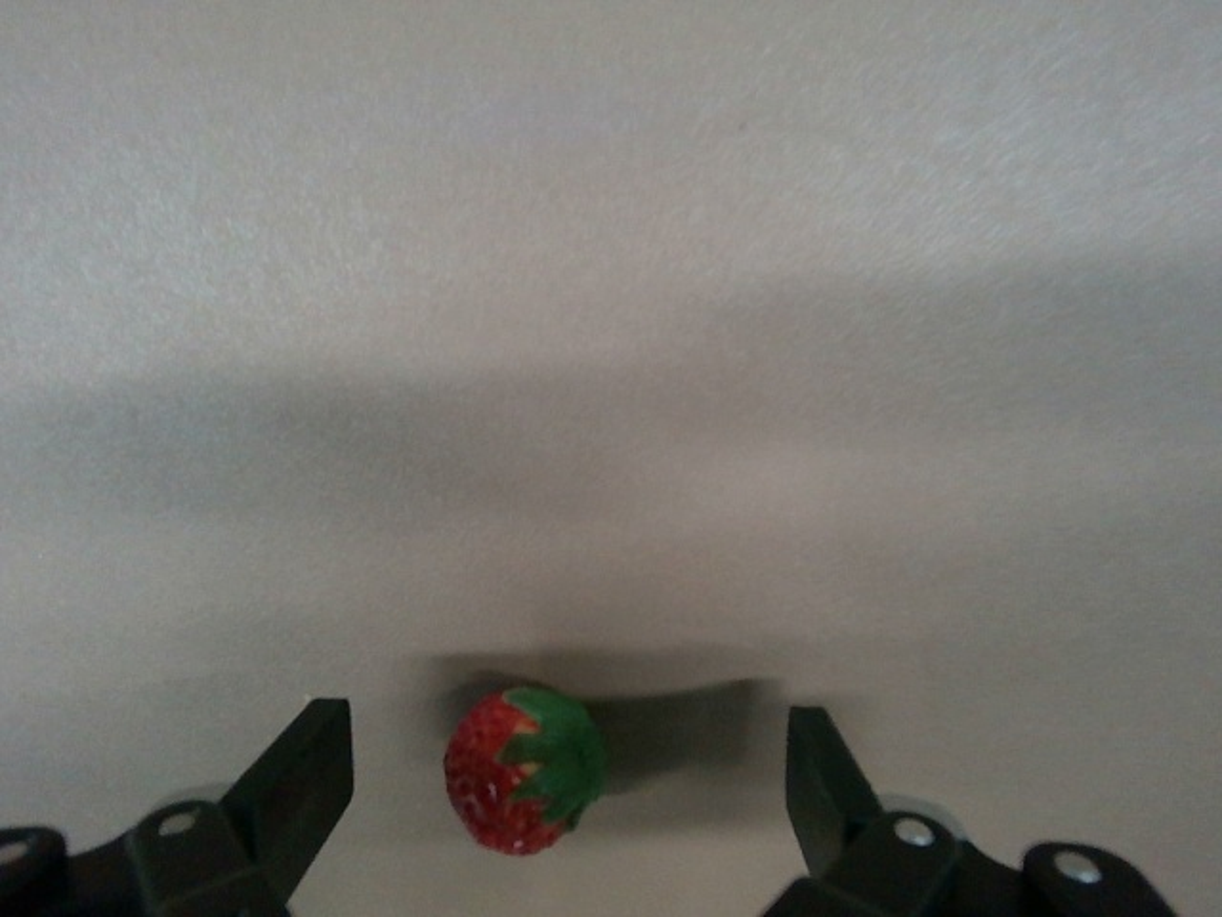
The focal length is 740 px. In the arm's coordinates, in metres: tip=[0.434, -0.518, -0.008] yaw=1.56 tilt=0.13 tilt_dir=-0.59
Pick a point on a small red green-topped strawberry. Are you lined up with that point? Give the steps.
Small red green-topped strawberry: pixel (524, 755)
Spot straight below the gripper: (570, 746)
Gap right in the picture ≈ -0.006 m
Gap up in the picture ≈ 0.012 m
Picture right, in the arm's axes = (cos(yaw), sin(yaw)) = (cos(1.56), sin(1.56)) = (0.011, 1.000)
Picture up, in the arm's axes = (-sin(yaw), cos(yaw)) = (-1.000, 0.011)
Move = gap right × picture right + gap up × picture up = -0.006 × (0.011, 1.000) + 0.012 × (-1.000, 0.011) = (-0.012, -0.006) m
Target = tip + move = (0.434, -0.518) + (-0.012, -0.006) = (0.422, -0.524) m
Distance to move = √((-0.012)² + (-0.006)²) = 0.013 m
Lined up (within 0.02 m)? 0.013 < 0.02, so yes
